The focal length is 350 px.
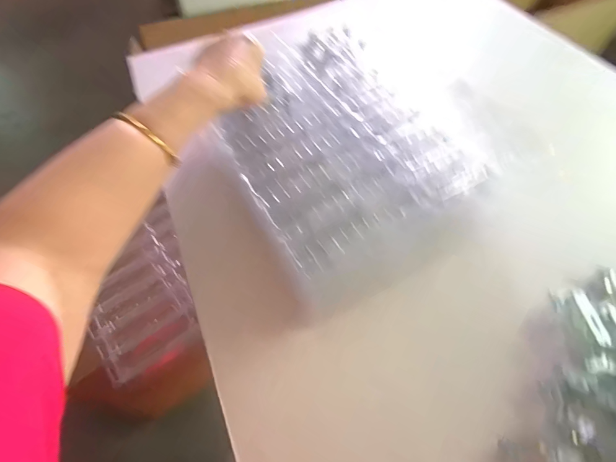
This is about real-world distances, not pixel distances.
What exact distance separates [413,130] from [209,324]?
374mm

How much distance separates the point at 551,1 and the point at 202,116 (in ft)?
7.220

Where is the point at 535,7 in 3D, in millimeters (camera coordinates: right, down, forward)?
(1203, -1180, 1823)

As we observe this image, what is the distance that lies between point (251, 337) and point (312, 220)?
18.1cm

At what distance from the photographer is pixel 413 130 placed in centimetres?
46.7

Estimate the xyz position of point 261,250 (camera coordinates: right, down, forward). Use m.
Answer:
(-0.061, 0.026, 0.456)

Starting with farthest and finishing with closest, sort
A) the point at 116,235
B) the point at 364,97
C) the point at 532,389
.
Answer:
1. the point at 364,97
2. the point at 532,389
3. the point at 116,235

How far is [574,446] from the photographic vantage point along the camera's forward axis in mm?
341

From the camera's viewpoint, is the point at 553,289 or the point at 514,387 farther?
the point at 553,289

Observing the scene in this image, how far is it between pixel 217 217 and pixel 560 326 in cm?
44.1

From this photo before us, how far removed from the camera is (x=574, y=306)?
41.8cm

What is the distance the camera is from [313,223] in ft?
1.299

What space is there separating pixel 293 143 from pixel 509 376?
39.6cm

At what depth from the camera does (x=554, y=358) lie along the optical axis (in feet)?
1.295

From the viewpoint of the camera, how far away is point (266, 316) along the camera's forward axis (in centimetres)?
46.0

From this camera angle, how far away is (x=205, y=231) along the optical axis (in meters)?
0.455

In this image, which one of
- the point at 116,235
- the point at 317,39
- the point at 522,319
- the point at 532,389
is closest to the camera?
the point at 116,235

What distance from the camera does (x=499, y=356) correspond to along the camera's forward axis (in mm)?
427

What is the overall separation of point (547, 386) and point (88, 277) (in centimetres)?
47.9

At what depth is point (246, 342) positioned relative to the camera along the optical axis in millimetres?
452

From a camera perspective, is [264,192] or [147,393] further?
[147,393]

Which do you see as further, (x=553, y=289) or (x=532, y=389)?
(x=553, y=289)

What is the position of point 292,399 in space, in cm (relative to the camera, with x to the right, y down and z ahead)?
(-2.0, 21.0, 43.2)
